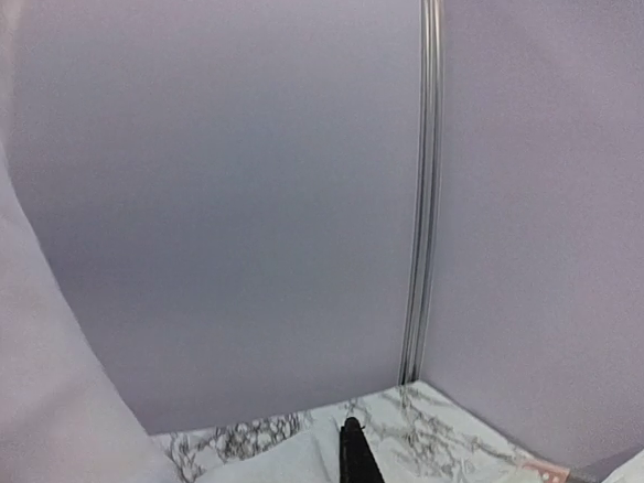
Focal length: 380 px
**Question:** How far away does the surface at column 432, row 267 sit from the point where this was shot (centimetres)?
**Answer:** around 69.5 centimetres

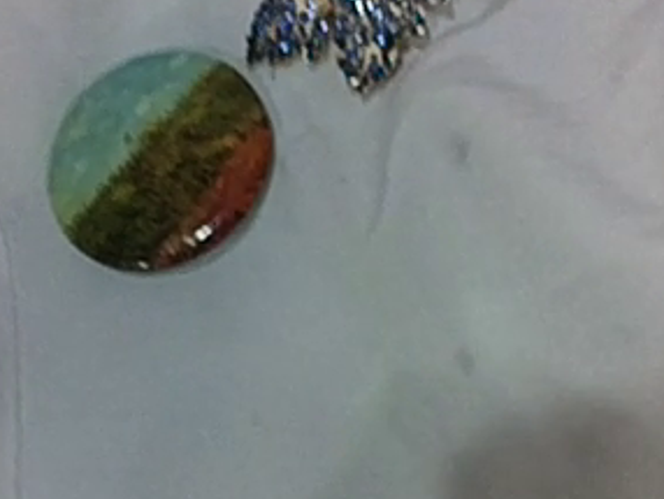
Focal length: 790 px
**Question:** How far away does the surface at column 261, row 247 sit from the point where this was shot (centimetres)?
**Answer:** around 13.9 centimetres

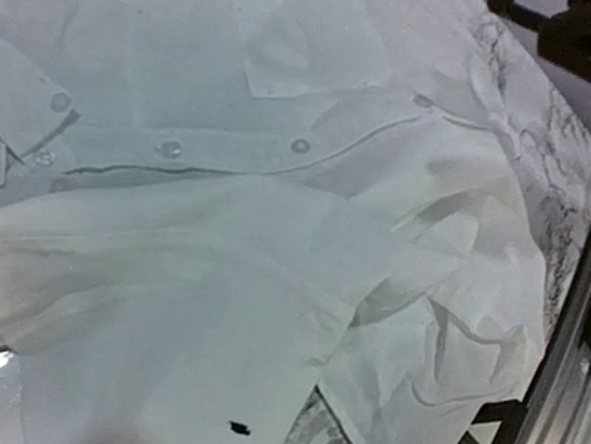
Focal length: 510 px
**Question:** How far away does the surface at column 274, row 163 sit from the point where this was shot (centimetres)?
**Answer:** around 31.0 centimetres

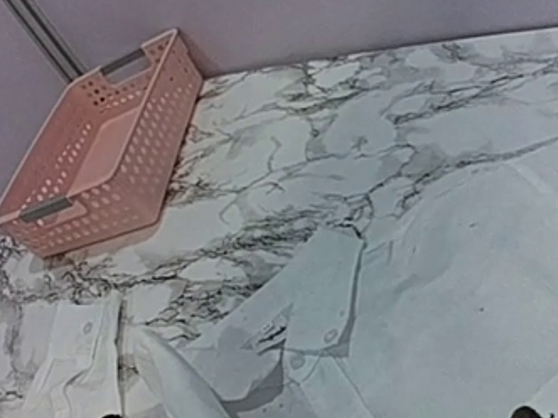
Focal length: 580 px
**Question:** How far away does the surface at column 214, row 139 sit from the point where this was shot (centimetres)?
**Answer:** around 65.5 centimetres

